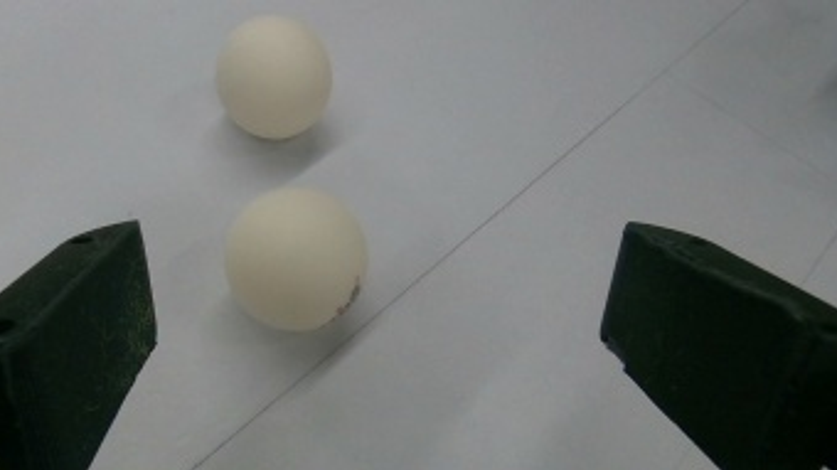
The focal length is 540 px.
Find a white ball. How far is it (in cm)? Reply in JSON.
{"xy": [296, 249], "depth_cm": 13.6}
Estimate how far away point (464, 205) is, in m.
0.19
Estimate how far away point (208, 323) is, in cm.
15.9
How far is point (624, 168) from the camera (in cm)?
20.9
